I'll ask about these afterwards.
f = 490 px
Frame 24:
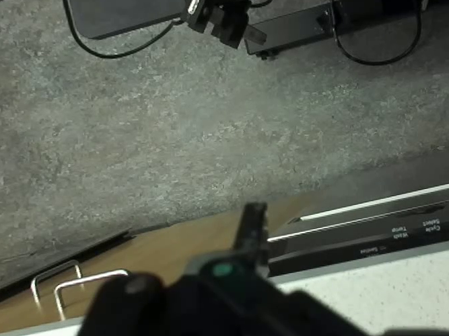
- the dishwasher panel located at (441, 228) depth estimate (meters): 0.44
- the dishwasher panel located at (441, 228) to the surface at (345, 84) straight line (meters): 0.91
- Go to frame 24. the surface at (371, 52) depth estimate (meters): 1.26
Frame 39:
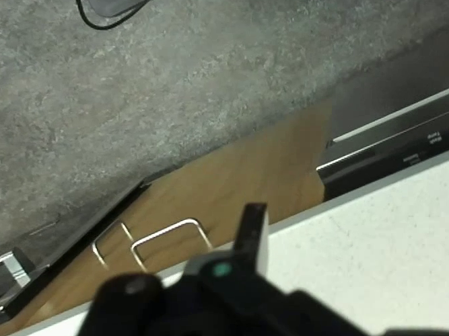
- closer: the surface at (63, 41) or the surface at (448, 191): surface at (448, 191)
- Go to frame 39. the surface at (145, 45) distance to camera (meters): 1.47
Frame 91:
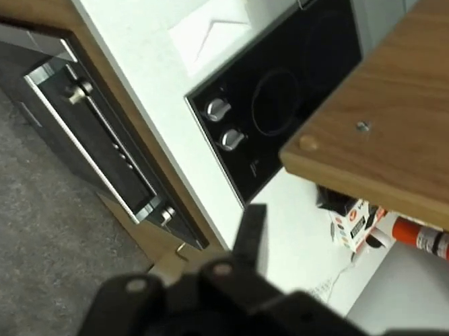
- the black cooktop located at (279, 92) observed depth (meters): 1.03
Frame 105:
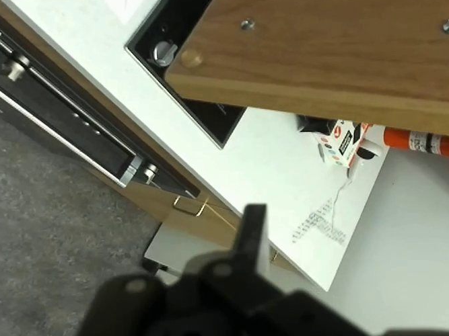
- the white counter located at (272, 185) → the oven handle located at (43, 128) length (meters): 0.49
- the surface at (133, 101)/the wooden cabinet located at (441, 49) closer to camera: wooden cabinet located at (441, 49)
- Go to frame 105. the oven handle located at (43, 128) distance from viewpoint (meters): 1.09
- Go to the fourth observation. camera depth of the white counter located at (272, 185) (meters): 1.13
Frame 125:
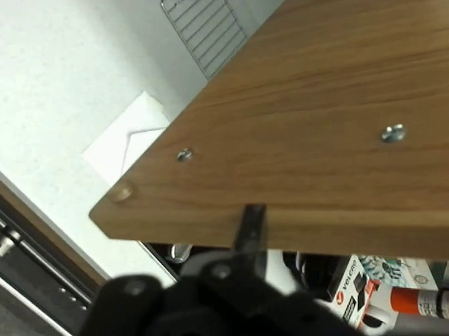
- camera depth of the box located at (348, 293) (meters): 1.14
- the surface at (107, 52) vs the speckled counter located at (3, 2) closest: speckled counter located at (3, 2)
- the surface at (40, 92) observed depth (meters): 0.75
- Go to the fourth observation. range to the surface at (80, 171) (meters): 1.87
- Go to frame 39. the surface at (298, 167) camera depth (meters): 0.76
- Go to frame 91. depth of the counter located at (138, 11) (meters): 0.77
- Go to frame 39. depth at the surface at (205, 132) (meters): 1.51
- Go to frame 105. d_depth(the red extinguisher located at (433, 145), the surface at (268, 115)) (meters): 0.23
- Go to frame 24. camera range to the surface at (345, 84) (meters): 1.30
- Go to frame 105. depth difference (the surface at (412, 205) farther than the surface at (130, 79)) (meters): 0.51
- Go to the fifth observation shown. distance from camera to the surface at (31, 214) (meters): 0.80
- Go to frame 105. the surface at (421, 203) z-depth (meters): 1.34
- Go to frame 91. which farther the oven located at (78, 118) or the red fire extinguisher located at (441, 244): red fire extinguisher
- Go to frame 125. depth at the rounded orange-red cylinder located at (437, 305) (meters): 1.23
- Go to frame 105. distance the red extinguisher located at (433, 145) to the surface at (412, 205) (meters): 0.18
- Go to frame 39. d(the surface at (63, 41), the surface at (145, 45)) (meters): 0.25
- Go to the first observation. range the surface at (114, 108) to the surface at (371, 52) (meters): 0.77
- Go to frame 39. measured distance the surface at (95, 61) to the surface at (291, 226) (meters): 1.16
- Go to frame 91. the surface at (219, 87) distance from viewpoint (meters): 0.91
